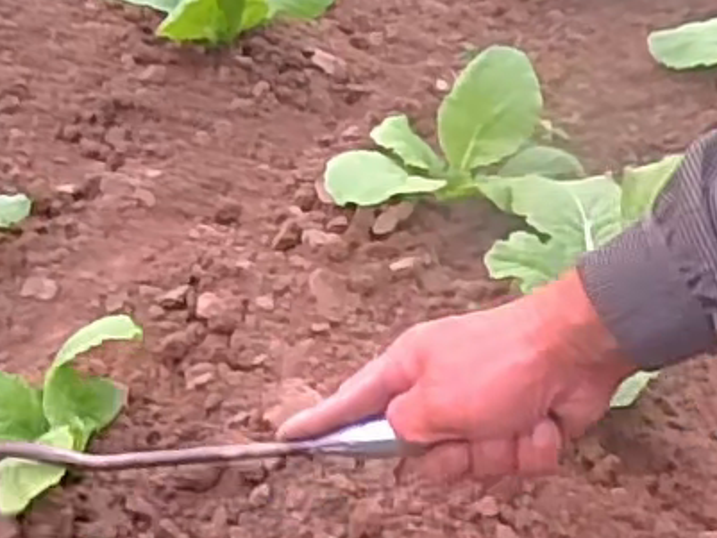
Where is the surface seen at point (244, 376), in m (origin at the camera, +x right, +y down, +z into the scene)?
(-0.074, 0.069, 0.657)

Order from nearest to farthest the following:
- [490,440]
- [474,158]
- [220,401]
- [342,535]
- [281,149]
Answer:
[490,440] → [342,535] → [220,401] → [474,158] → [281,149]

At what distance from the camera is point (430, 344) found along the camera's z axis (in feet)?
1.582

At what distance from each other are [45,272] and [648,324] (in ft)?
1.555

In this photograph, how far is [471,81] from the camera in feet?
2.609

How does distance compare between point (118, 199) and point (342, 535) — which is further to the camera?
point (118, 199)

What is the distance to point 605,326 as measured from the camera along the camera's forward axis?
0.445m

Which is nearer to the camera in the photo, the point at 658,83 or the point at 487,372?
the point at 487,372

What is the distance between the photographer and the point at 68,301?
2.420 ft

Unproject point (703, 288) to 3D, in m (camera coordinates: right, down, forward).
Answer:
(0.138, 0.008, 0.420)

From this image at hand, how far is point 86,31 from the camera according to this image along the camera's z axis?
3.447 feet

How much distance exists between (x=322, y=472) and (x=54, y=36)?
0.648 metres

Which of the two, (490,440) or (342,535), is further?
(342,535)

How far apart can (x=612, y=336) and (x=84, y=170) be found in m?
0.554

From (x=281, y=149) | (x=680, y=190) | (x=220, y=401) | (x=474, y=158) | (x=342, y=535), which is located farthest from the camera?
(x=281, y=149)

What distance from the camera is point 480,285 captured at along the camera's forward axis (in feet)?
2.309

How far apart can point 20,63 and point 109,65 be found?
108mm

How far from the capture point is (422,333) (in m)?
0.488

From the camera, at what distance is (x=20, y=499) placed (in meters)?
0.527

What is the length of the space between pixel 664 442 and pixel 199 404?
0.282m

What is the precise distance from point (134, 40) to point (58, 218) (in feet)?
0.901

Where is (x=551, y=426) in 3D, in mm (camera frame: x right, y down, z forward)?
(89, 73, 481)

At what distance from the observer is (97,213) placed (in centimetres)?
80.7
